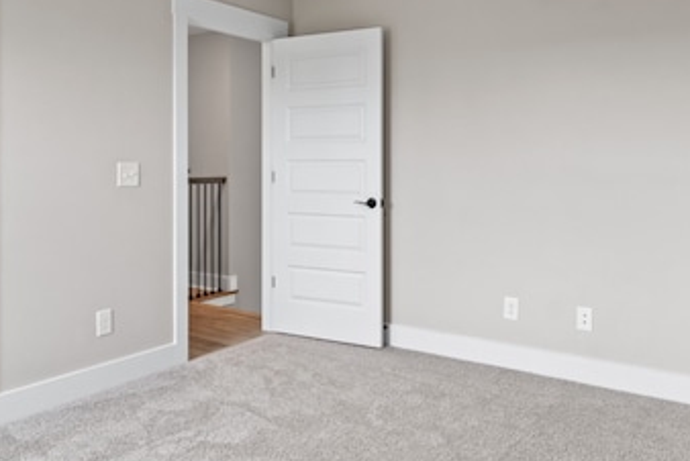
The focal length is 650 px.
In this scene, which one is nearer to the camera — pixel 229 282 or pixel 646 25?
pixel 646 25

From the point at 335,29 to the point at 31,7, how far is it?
2114mm

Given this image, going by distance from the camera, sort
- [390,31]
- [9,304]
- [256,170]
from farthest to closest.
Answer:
[256,170] → [390,31] → [9,304]

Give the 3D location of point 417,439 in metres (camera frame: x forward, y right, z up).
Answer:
(2.89, 0.31, -0.90)

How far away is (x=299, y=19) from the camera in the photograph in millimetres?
4678

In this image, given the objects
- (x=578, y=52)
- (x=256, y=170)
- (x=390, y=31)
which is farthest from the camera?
(x=256, y=170)

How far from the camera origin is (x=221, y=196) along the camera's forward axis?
6.27m

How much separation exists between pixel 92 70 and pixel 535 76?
8.09ft

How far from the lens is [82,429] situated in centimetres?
294

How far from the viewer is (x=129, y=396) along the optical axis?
132 inches

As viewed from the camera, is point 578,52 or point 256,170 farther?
point 256,170

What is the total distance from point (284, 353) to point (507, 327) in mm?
1376

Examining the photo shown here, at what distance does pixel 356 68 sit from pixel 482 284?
1607mm

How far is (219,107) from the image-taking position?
6301mm

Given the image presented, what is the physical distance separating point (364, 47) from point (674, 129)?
1887mm

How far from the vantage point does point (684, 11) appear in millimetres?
3277

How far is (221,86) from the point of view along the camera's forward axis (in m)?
6.26

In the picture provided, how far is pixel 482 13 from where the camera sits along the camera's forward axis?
3.89m

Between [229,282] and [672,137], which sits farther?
[229,282]

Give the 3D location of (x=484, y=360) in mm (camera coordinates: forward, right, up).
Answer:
(4011, 837, -772)

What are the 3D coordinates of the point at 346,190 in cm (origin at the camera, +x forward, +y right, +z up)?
(432, 0, 27)

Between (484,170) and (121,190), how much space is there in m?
2.13

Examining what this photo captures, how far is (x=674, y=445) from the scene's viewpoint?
289 cm
